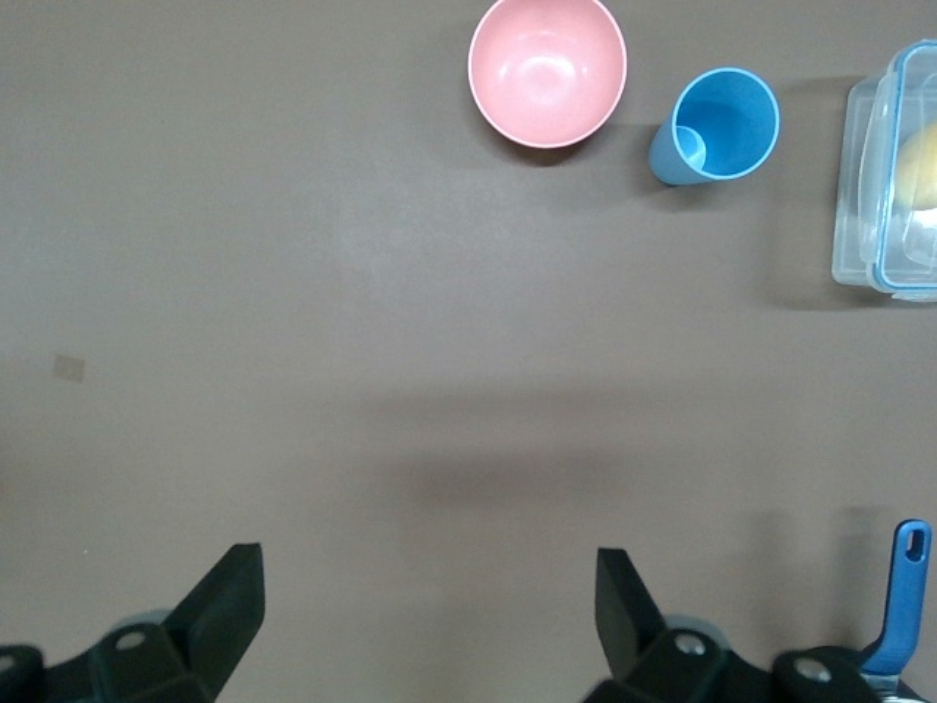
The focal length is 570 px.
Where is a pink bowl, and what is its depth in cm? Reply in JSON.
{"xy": [548, 59], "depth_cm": 51.3}
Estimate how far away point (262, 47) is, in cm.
52.7
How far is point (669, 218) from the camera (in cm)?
54.4
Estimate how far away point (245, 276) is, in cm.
55.2
